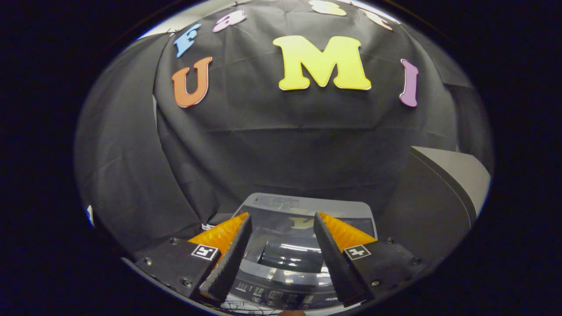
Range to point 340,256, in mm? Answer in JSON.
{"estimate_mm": 66}

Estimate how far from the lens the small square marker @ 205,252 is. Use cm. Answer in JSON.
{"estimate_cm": 5.9}

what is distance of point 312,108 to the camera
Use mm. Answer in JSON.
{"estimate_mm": 492}

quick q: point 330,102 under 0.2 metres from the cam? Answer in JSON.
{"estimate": false}

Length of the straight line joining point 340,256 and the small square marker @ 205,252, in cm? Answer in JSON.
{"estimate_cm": 8.8}

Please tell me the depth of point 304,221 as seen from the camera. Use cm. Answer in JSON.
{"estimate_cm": 31.4}

